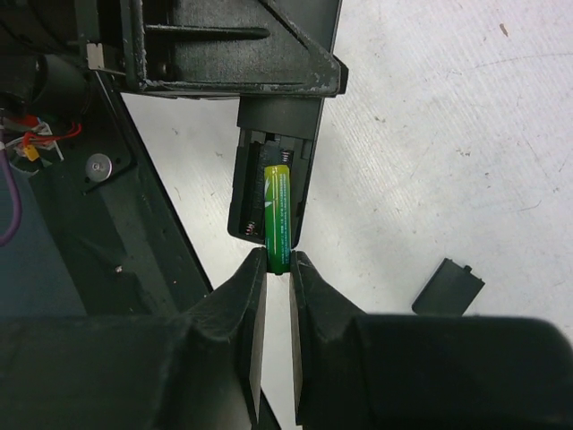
Give the depth of pixel 499,215 relative to the camera. In m, please. Answer in a sentence. The distance from the camera to pixel 499,215 comes out to 0.305 m.
Let me know the depth of pixel 521,195. In m, please. Answer in a sentence. Relative to the camera, pixel 521,195 sits at a depth of 0.302 m.
I'd like to know which is nearer the camera: pixel 124,87 or pixel 570,235. Answer in a sentence. Pixel 124,87 and pixel 570,235 differ in depth, and the closer of them is pixel 124,87.
How far would I have to move to get from pixel 570,235 to pixel 521,195 in a straight line? In m, please. Tell me briefly. Straight-line distance, pixel 570,235 to pixel 521,195: 0.051 m.
How far back from the lens is pixel 446,263? In m, please. Tell me briefly. The camera is separated from pixel 446,263 by 0.307 m.
distance camera pixel 444,80
In m, please. Tell me briefly. The depth of pixel 444,80 is 0.314 m.
